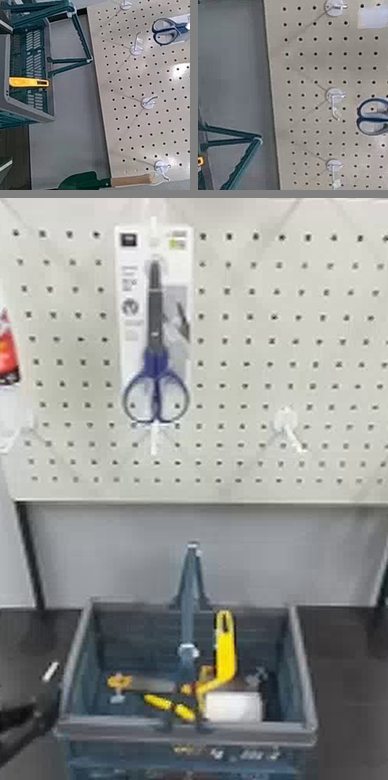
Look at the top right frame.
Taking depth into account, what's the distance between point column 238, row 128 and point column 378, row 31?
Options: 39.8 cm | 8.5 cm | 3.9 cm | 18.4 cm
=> 39.8 cm
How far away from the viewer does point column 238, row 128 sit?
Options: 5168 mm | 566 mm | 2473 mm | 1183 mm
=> 566 mm
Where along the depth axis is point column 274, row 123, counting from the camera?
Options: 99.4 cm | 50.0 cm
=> 50.0 cm
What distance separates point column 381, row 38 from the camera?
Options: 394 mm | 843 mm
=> 394 mm
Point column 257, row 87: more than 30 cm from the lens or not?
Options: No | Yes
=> Yes
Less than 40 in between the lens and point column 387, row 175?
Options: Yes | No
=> Yes
